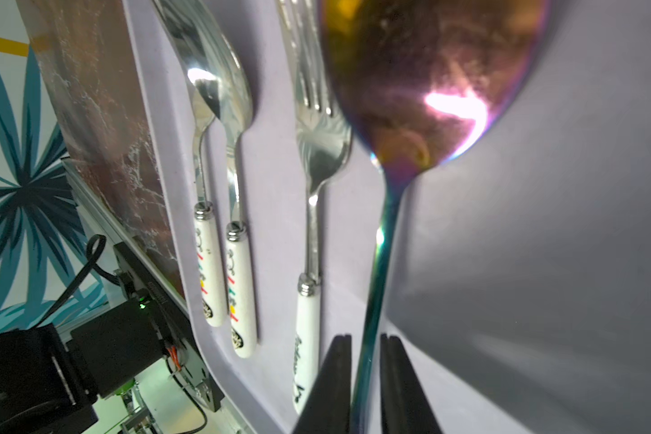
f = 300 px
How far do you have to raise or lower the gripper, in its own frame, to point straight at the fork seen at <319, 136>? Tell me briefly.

You'd move 57 millimeters up.

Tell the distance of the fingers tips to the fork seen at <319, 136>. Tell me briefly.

Distance is 64 millimeters.

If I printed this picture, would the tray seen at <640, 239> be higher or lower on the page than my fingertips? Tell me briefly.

In the picture, the tray seen at <640, 239> appears higher than the fingertips.

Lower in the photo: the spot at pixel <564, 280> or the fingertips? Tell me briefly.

In the photo, the fingertips appear lower than the spot at pixel <564, 280>.

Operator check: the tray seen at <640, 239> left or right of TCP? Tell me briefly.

Should be right.

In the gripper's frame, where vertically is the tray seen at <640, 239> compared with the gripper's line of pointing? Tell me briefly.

54 millimeters up in the wrist view.

